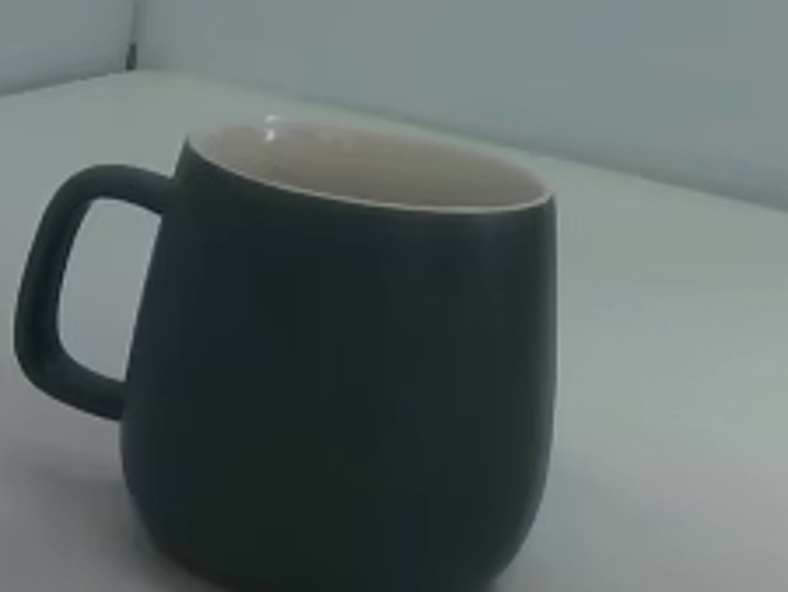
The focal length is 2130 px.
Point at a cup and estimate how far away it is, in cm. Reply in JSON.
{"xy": [327, 401], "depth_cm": 43.2}
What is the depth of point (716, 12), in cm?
87.4
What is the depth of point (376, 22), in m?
0.950
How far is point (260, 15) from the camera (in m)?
0.978
